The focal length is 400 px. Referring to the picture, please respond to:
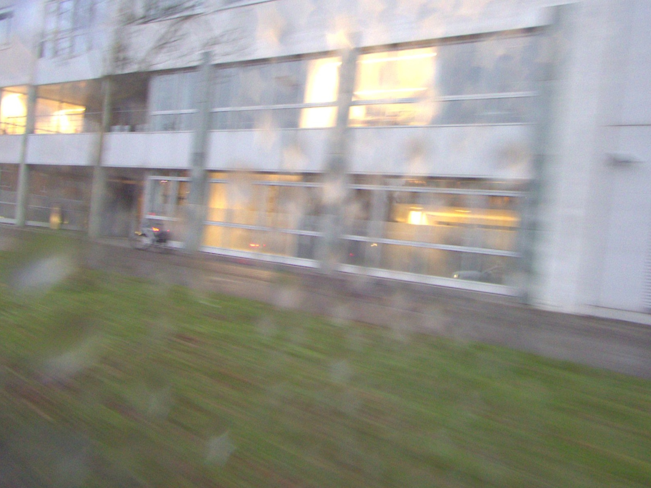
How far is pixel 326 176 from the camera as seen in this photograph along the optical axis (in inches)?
467

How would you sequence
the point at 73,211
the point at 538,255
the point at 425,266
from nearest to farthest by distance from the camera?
1. the point at 538,255
2. the point at 425,266
3. the point at 73,211

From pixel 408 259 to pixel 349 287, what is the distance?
7.23 feet

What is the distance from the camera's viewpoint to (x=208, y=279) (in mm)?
8667

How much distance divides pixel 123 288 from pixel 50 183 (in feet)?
76.8

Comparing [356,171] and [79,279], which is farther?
[356,171]

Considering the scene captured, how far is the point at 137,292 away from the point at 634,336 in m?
8.49

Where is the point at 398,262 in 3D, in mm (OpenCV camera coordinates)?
(2030, 510, 11106)

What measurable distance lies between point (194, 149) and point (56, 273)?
24.5 feet

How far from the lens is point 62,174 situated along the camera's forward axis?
2151cm

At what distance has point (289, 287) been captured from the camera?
8664 mm

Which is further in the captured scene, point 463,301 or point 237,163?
point 237,163

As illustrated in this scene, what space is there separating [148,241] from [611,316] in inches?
584

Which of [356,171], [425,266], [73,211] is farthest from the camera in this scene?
[73,211]

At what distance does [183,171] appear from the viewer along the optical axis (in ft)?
49.0

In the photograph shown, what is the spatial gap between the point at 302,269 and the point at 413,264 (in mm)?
3350

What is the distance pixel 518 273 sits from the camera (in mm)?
9340

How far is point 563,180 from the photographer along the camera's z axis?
902 cm

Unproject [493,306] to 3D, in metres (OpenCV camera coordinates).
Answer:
(4.06, 1.44, 9.47)

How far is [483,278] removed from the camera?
1008cm

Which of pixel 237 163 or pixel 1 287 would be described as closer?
pixel 1 287

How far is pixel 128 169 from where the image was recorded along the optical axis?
16.3m

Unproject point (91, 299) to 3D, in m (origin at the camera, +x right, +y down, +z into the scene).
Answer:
(-3.33, 0.76, 5.85)
